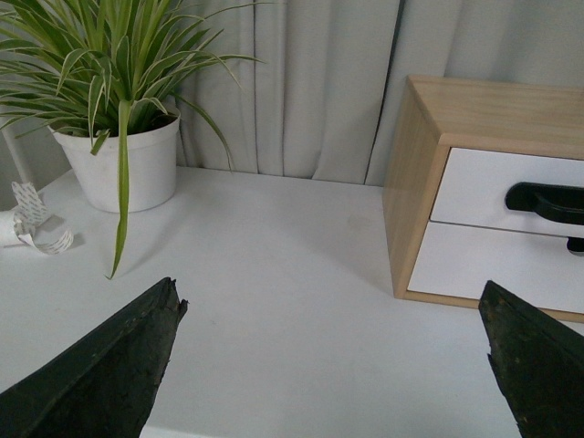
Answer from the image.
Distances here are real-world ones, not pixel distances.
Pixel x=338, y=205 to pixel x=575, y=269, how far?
349 millimeters

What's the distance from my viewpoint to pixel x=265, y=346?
390 millimeters

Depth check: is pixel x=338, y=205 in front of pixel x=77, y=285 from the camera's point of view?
no

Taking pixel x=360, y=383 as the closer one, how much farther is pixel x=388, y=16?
164 millimeters

